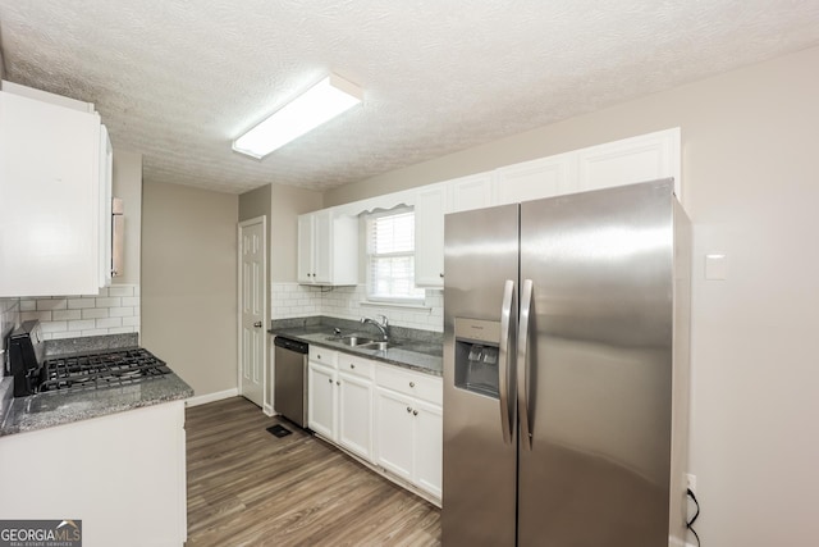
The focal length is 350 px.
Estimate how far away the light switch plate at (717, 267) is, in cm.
176.2
